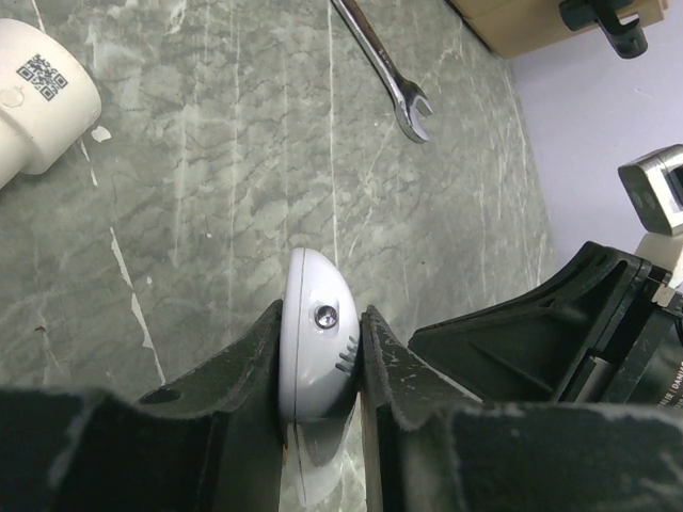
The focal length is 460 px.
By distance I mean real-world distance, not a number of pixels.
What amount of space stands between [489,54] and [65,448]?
2.017ft

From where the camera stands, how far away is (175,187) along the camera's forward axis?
8.07 inches

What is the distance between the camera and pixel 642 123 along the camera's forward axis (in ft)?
1.89

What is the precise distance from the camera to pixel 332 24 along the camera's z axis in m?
0.32

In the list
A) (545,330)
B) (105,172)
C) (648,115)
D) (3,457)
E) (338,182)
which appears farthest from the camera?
(648,115)

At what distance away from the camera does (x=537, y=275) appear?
1.891 ft

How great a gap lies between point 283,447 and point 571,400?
16.3cm

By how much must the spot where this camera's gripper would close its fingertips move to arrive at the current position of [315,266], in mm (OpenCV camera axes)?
(-3, -16, -33)

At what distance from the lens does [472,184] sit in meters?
0.46

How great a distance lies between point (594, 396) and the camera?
216 millimetres

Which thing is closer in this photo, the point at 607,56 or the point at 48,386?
the point at 48,386

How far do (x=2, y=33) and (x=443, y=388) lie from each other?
155 millimetres

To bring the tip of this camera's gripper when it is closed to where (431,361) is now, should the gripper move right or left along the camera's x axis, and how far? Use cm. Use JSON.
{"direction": "right", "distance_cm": 5.5}

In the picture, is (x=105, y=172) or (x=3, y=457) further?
(x=105, y=172)

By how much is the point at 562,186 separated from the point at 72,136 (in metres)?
0.65

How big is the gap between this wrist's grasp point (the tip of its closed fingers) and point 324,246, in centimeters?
12.8

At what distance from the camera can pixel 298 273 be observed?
0.377 feet

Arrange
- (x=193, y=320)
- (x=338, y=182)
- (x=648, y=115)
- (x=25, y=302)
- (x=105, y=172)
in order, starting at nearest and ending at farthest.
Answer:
1. (x=25, y=302)
2. (x=105, y=172)
3. (x=193, y=320)
4. (x=338, y=182)
5. (x=648, y=115)

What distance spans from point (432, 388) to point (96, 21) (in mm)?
198

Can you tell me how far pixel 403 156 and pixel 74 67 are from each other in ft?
0.84

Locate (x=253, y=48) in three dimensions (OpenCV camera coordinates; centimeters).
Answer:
(-4.9, -11.5, 25.5)

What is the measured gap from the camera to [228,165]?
23.0cm

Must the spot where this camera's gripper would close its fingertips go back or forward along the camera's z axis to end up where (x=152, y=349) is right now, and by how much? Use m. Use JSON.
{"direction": "forward", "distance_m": 0.037}

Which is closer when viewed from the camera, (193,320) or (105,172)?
(105,172)

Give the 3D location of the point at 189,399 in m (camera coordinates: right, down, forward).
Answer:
(-0.025, 0.023, 0.074)

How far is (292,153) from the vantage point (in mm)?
266

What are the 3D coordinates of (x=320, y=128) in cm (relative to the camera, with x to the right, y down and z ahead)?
(-1.3, -8.0, 28.9)
